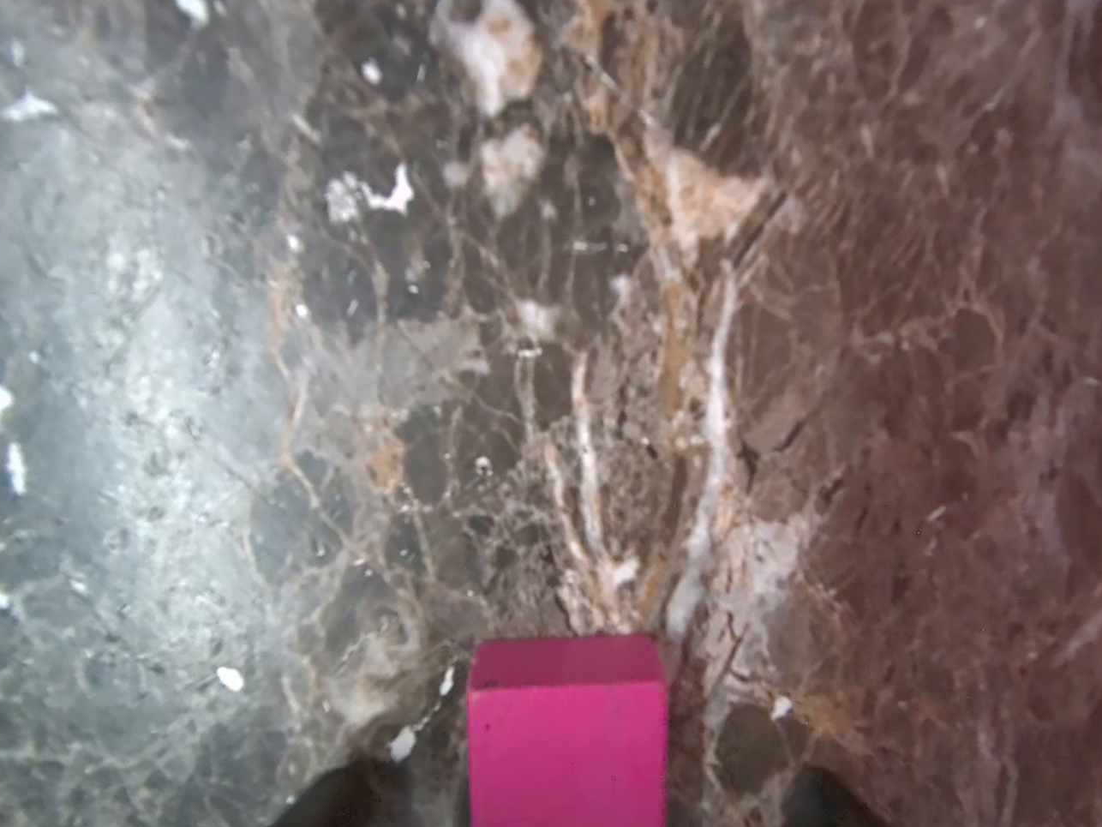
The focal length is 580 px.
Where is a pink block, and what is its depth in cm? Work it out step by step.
Position in the image: (567, 700)
Edges: (470, 801), (664, 801)
Size in pixels = 664 − 470 = 194 px
True size ≈ 2.8 cm
Depth = focal length × true size ÷ size in pixels = 580 × 2.8 ÷ 194 = 8.4 cm
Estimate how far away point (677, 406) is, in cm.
9.1
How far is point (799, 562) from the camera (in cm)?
9.6
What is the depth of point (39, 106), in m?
0.077
